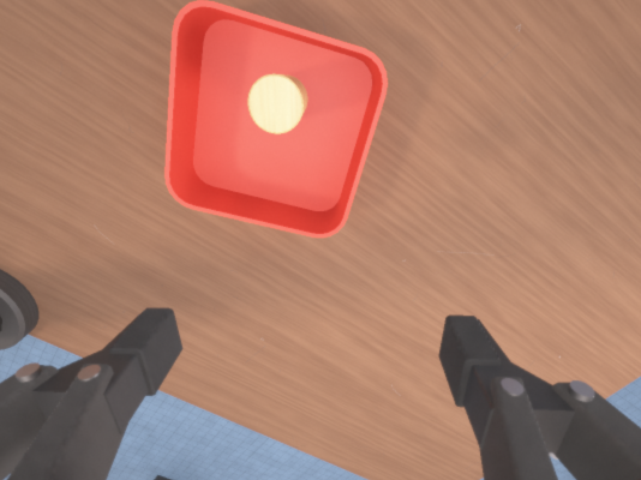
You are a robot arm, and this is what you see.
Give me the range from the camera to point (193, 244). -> Maybe 297 millimetres.
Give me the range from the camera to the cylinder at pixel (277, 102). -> Maybe 184 millimetres.
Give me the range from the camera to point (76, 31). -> Maybe 228 millimetres.
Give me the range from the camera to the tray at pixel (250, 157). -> Maybe 261 millimetres.
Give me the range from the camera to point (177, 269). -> Maybe 308 millimetres.
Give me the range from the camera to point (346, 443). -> Maybe 416 millimetres.
